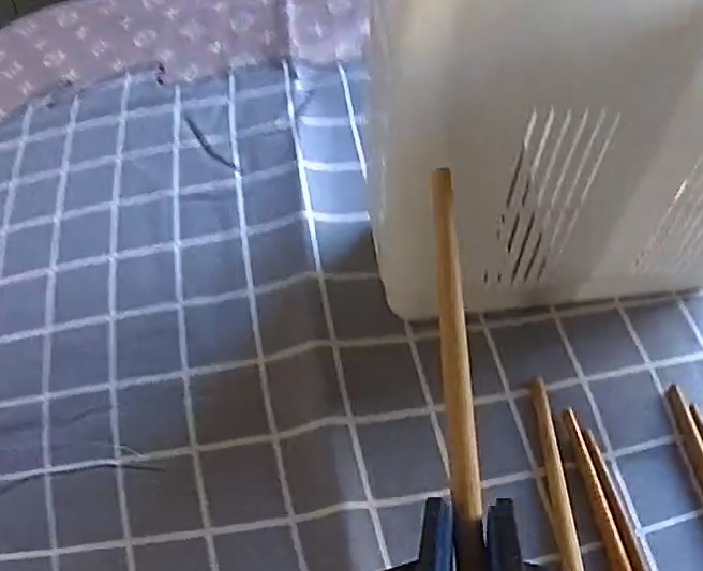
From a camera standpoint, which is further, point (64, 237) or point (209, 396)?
point (64, 237)

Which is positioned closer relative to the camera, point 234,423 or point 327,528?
point 327,528

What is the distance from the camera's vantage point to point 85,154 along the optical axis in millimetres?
278

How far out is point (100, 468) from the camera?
19.7cm

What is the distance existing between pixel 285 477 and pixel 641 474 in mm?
114

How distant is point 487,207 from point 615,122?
0.04 meters

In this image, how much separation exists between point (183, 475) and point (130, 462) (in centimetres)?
1.9

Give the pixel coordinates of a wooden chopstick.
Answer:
[455, 343]

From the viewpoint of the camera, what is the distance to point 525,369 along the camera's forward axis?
0.705ft

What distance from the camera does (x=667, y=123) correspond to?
0.493 feet

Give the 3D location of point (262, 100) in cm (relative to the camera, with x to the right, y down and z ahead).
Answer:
(-4.2, -8.5, 29.3)

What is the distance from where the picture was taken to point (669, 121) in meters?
0.15

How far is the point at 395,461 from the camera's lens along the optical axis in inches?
7.79

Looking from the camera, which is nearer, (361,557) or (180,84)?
(361,557)

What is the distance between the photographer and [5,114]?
30.0cm

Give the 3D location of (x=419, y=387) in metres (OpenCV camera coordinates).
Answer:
(0.022, 0.033, 0.212)

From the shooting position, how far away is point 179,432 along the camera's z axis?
20.5 centimetres

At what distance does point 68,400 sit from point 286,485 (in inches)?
3.30

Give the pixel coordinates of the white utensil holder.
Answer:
(609, 85)
